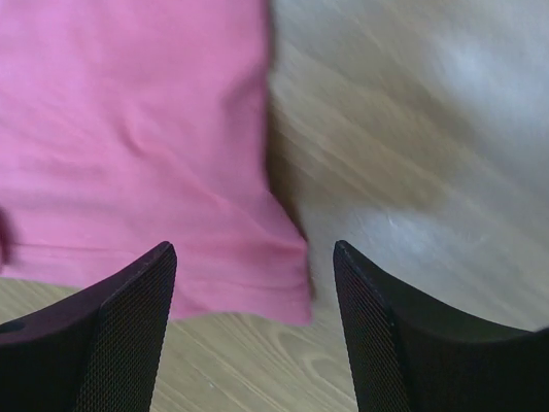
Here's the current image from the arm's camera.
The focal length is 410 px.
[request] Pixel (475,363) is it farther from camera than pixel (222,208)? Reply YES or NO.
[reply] NO.
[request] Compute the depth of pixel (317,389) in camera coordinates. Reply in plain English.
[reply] 221mm.
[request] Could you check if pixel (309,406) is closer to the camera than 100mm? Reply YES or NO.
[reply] NO.
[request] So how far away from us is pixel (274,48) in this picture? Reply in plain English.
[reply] 157mm or so.
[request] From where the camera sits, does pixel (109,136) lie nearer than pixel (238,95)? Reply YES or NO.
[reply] NO.
